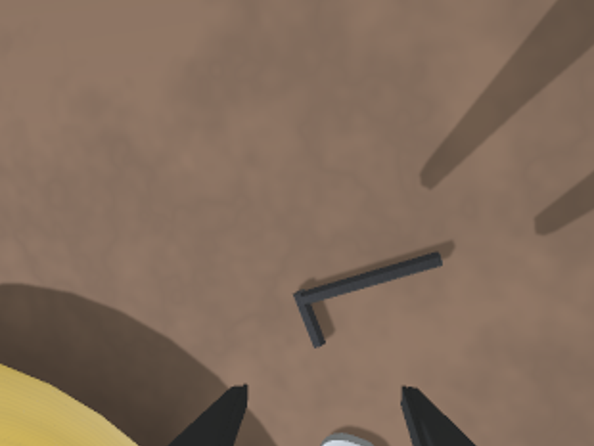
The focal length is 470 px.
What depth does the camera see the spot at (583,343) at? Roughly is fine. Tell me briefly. 13 cm, roughly.
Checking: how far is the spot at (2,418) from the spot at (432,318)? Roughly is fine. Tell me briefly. Looks like 15 cm.
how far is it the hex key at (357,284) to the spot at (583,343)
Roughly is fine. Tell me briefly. Somewhere around 6 cm.
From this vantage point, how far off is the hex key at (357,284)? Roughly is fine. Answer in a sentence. It's 14 cm away.
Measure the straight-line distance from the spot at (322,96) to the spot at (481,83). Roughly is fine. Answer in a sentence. I get 4 cm.
